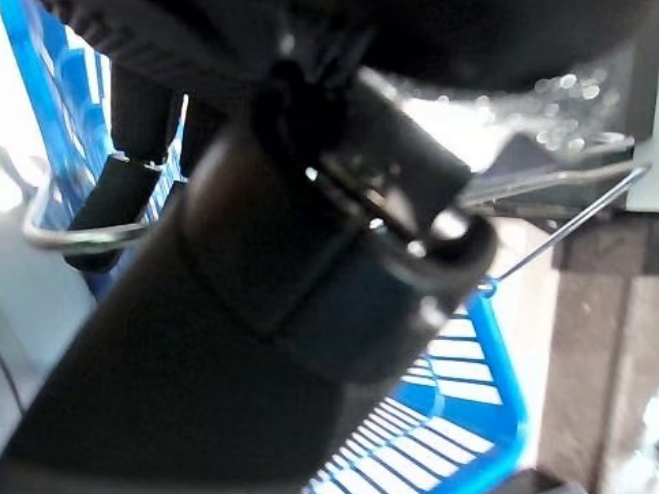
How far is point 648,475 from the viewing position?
86.9cm

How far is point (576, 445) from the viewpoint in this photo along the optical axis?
85.1 centimetres

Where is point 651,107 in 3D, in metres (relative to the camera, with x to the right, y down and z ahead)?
(0.491, -0.214, 0.672)

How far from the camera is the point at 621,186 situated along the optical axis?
70.3 cm

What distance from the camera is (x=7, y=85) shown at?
43.2 centimetres

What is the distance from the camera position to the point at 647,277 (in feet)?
2.53

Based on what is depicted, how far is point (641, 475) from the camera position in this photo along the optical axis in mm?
856

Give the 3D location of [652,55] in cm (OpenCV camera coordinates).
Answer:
(48.3, -28.7, 65.7)

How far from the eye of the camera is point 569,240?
868 mm

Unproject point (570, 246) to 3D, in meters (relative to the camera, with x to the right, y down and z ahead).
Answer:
(0.481, 0.000, 0.864)

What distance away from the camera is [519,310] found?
0.85 meters

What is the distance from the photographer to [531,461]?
0.93 meters
